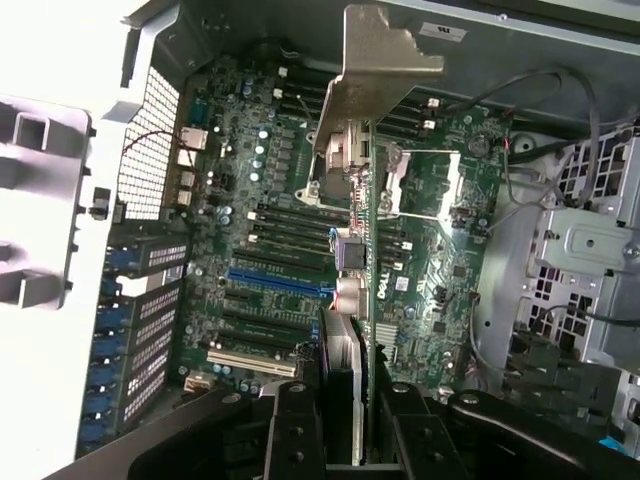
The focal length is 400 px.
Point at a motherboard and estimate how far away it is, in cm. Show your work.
Position in the image: (263, 204)
Opposite edges: (175, 217), (481, 263)
Size in pixels = sqrt((481 - 175)**2 + (263 - 217)**2) = 309 px
Actual size ~ 30.0 cm
Distance from the camera = focal length * actual size / size in pixels = 400 * 30.0 / 309 = 38.8 cm
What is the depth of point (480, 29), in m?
0.258
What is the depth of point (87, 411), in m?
0.264
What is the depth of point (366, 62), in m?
0.092
